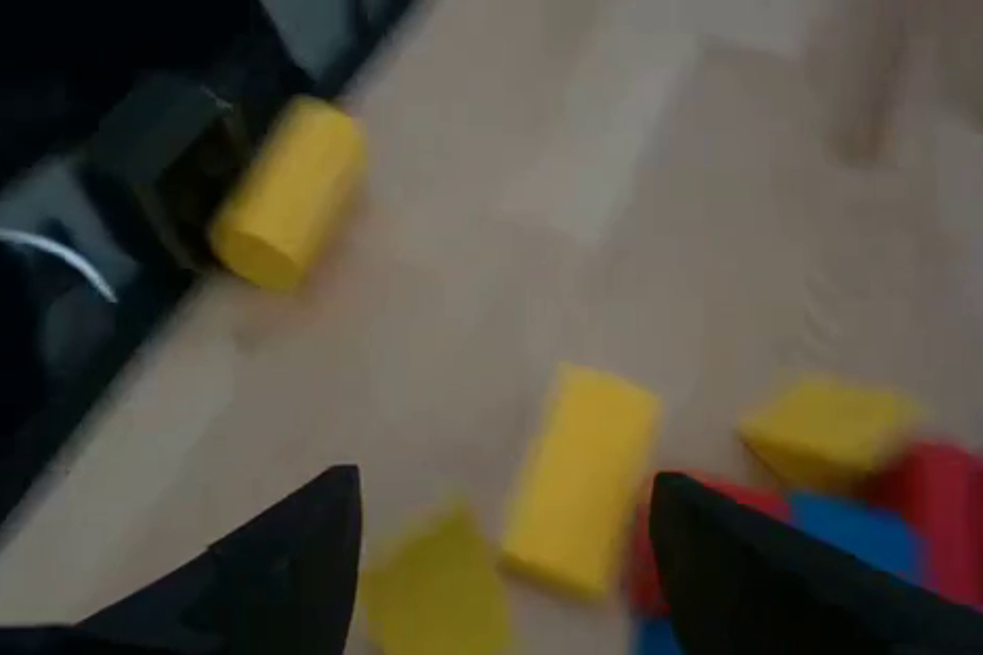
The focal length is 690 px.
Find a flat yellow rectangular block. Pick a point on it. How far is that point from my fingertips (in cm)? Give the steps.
Where the fingertips would meet: at (505, 497), depth ≈ 10.9 cm
Flat yellow rectangular block: at (570, 479), depth ≈ 18.4 cm
Ahead = object depth - fingertip depth = 18.4 - 10.9 = 7.5 cm
Right of the fingertips ≈ 2.5 cm
Down from the fingertips ≈ 0.8 cm
Total distance = √(ahead² + right² + down²) = √(7.5² + 2.5² + 0.8²) = 7.9 cm
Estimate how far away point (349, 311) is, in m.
0.228
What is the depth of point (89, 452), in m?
0.204
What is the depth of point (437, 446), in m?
0.206
